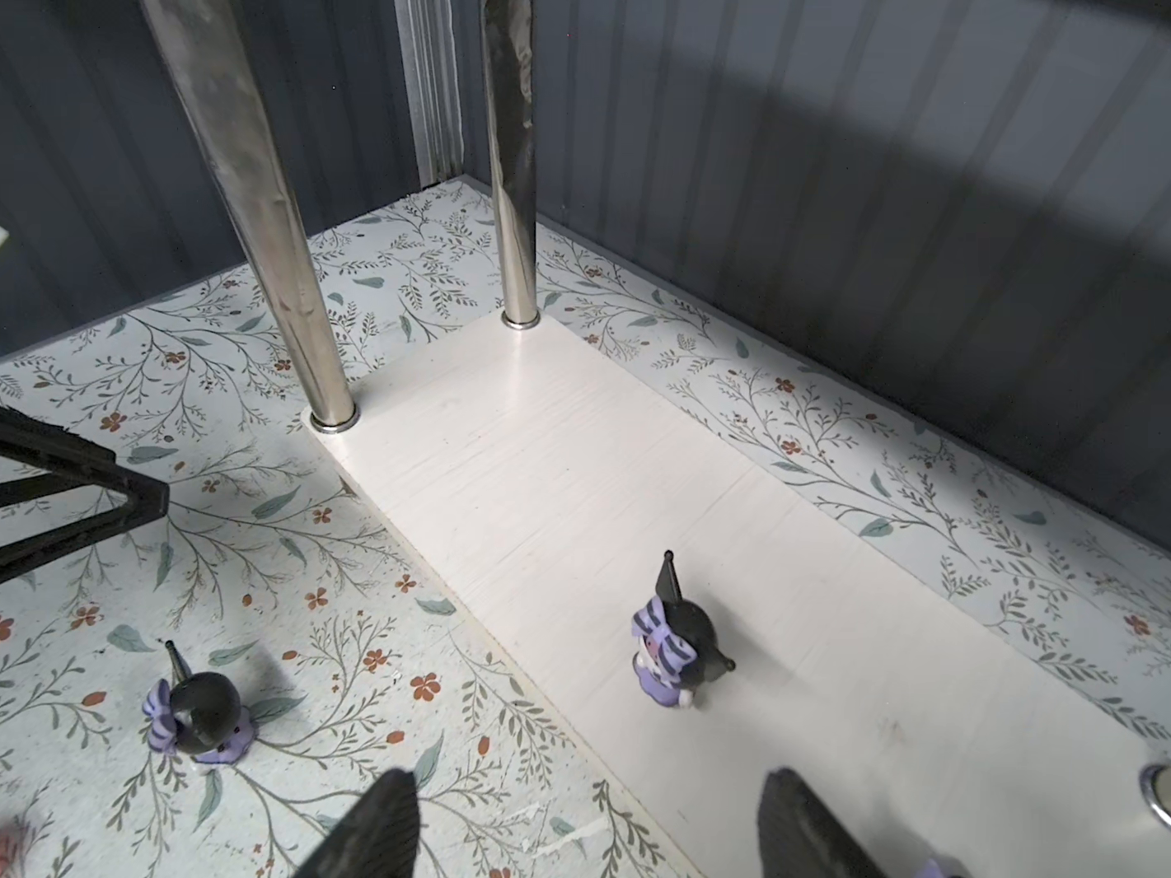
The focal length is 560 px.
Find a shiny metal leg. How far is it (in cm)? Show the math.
Position in the image: (222, 132)
Edge pixels: (232, 219), (293, 193)
Size in pixels = √((293 − 232)² + (219 − 193)²) = 66 px
Physical size ≈ 3.0 cm
Depth = focal length × physical size ÷ size in pixels = 560 × 3.0 ÷ 66 = 25.5 cm
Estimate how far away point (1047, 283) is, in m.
0.417
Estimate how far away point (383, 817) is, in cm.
8.0
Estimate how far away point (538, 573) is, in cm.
30.4
